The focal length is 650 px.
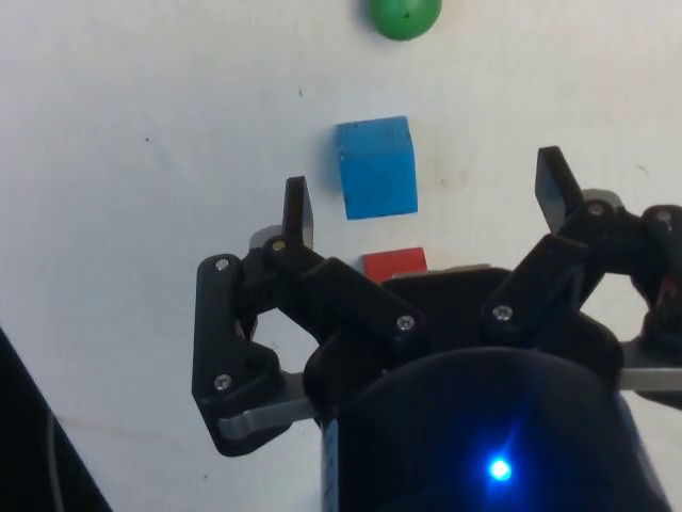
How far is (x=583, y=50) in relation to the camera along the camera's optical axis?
1.392ft

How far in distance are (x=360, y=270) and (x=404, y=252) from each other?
0.040 metres

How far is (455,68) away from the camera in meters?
0.429

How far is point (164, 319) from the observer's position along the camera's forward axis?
563 millimetres

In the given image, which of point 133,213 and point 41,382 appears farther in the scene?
point 41,382

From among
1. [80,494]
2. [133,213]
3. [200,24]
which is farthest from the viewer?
[80,494]

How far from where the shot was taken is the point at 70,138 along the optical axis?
0.452 metres

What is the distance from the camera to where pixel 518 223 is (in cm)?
51.0

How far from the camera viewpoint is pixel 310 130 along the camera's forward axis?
45.3 cm

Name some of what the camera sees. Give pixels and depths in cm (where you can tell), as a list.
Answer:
- red cube (394, 265): 50.9 cm
- green ball (404, 14)
- blue cube (375, 166): 41.4 cm

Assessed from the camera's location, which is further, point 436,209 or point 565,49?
point 436,209

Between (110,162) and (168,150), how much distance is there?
0.142 feet

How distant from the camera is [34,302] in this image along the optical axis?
0.546m

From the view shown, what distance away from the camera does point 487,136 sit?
1.510 ft

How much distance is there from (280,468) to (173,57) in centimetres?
46.1

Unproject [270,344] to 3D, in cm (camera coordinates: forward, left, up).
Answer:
(58.3, 6.6, -6.9)

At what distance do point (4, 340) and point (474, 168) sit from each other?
1.412 feet

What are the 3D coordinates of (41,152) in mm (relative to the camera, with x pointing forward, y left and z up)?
(458, 212, 81)
